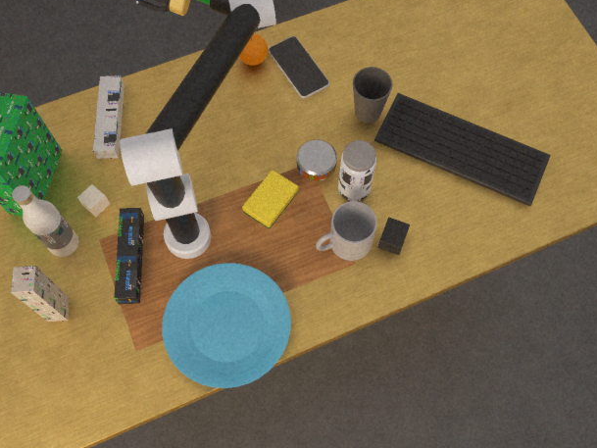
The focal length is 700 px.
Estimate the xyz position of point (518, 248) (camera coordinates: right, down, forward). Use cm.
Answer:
(45.0, 5.0, 142.1)

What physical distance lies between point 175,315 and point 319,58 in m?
0.668

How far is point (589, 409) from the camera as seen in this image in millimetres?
2099

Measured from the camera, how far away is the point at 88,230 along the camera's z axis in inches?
56.69

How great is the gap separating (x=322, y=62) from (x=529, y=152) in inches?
19.82

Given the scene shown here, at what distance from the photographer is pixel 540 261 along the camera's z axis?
7.497 feet

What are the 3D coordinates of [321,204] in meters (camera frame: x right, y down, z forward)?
(0.047, -0.041, 1.461)

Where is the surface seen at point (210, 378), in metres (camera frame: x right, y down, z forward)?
(-0.163, 0.287, 1.304)

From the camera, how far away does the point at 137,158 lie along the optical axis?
1.007 meters

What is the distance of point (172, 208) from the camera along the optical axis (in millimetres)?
1223

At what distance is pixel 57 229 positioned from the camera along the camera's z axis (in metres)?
1.322

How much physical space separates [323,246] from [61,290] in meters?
0.505

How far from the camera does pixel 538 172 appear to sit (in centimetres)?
147.0

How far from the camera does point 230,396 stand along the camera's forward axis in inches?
83.54

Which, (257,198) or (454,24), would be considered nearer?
(257,198)

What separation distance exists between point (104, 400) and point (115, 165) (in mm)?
489

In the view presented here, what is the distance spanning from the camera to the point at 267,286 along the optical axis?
4.506ft

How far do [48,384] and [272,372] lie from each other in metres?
0.927

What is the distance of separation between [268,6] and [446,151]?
1.630ft
